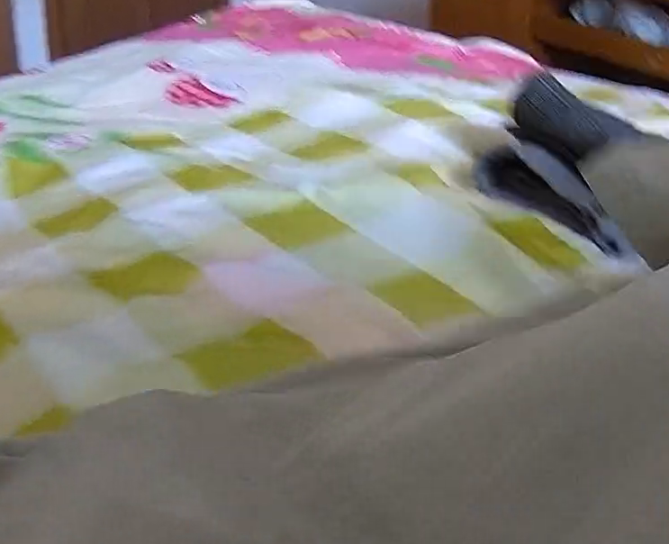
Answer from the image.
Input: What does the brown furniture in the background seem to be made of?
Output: It seems to be made of wood.
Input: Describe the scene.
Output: A bed is covered with a brightly patterned spread, with green, white and yellow checks and a pink area at the far end. Plain brownish-grey fabric fills the foreground, and a dark grey object lies on the right. Brown wooden furniture is partly visible in the background, and the image is rather blurry.
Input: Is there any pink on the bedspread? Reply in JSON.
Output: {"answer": "yes"}
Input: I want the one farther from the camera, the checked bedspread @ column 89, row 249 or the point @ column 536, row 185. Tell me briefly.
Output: My answer is the point @ column 536, row 185.
